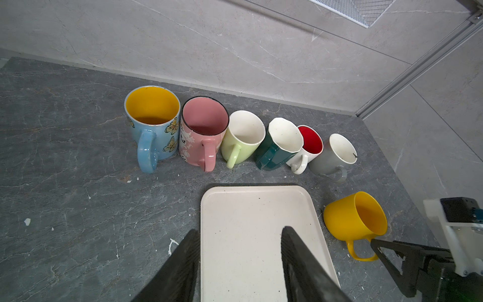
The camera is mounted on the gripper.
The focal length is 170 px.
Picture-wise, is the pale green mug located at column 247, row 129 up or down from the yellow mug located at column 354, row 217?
up
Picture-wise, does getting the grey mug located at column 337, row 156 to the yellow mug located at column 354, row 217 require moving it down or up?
down
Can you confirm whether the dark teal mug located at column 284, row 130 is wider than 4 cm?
yep
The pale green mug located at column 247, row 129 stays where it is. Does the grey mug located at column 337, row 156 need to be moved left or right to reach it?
left
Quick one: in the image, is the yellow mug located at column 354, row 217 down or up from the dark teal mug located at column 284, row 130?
down
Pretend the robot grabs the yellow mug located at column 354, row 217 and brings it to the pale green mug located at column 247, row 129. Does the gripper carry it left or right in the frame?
left
